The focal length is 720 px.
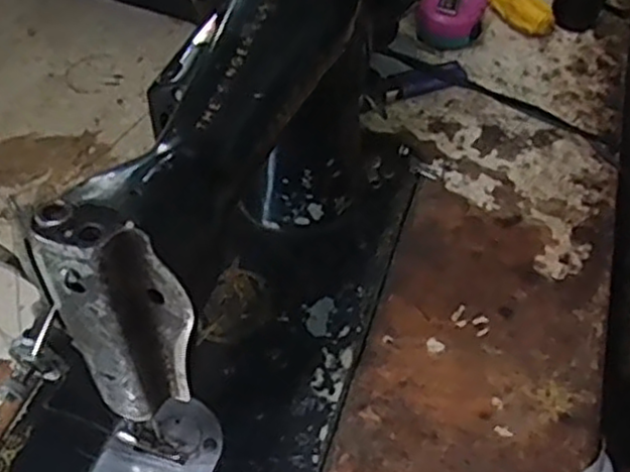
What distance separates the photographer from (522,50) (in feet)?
2.12

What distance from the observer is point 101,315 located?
0.29 meters

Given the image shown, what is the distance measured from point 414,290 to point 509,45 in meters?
0.29

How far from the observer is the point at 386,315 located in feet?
1.55

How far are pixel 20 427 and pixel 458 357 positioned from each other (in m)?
0.26

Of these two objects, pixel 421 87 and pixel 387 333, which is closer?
pixel 387 333

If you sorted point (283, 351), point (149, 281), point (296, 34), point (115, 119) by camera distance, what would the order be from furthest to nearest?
1. point (115, 119)
2. point (283, 351)
3. point (296, 34)
4. point (149, 281)

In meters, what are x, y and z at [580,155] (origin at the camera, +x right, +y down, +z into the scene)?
(0.213, -0.064, 0.563)

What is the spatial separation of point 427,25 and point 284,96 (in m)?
0.31

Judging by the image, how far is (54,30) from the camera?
2.118ft

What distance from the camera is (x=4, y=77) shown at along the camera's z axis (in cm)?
60.4

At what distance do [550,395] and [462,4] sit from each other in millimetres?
357

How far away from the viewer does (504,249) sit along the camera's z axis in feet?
1.66

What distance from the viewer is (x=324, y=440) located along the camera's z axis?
0.42m

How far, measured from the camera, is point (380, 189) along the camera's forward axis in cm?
54.4

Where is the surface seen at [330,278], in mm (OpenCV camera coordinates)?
(11, 29, 488)

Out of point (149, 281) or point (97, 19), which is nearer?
point (149, 281)

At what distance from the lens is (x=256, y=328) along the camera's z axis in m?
0.47

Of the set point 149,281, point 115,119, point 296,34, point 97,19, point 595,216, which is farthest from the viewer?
point 97,19

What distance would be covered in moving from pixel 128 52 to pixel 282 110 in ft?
1.02

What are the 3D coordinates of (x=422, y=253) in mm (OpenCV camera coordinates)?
(77, 13, 506)

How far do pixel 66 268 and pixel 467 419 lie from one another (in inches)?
10.07
